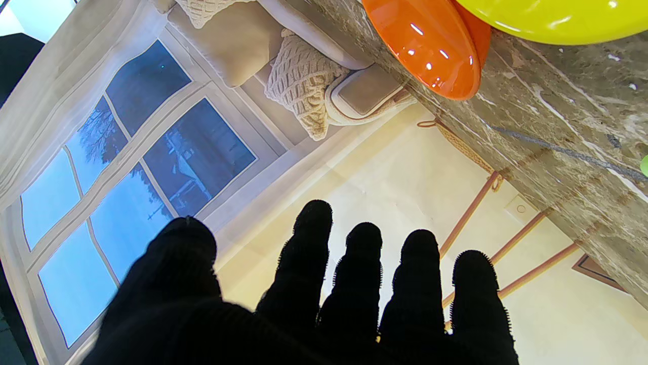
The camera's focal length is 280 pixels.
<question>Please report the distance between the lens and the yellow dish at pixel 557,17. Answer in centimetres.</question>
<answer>Roughly 11.7 centimetres from the viewpoint.</answer>
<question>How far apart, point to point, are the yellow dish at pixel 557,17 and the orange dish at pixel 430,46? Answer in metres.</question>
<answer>Just about 0.151 metres.</answer>
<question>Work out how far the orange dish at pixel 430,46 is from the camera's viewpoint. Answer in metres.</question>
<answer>Maybe 0.257 metres.</answer>
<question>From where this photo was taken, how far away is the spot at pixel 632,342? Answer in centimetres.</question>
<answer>Looks like 38.7 centimetres.</answer>
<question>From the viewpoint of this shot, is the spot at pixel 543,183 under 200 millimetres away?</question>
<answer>No.</answer>
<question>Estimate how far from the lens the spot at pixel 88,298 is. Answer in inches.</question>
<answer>Approximately 23.8 inches.</answer>
